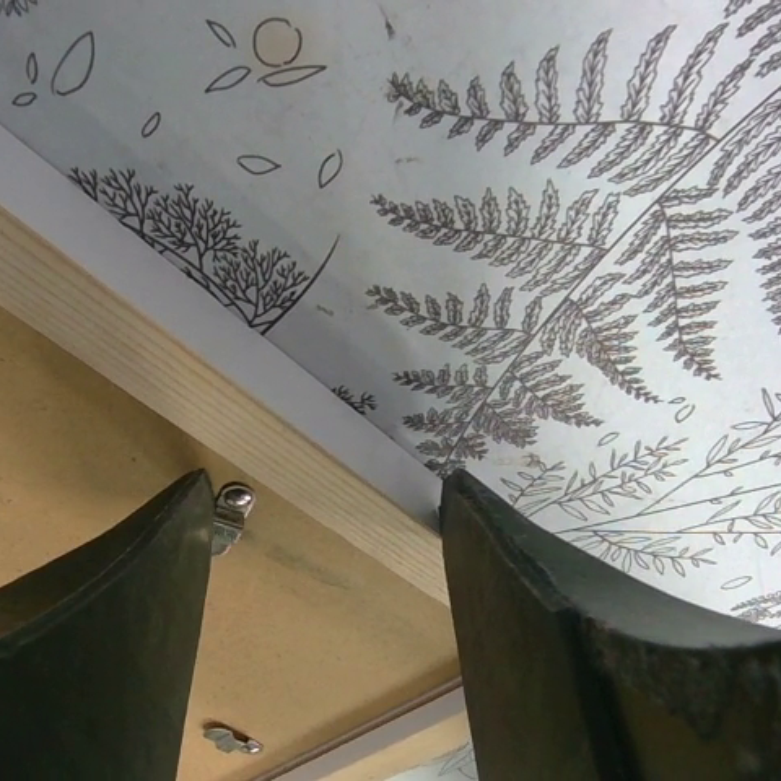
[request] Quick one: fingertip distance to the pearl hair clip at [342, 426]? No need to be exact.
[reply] Pearl hair clip not visible
[request] Point to a metal turn clip, then give the depth in centimetres.
[reply] [231, 505], 15 cm
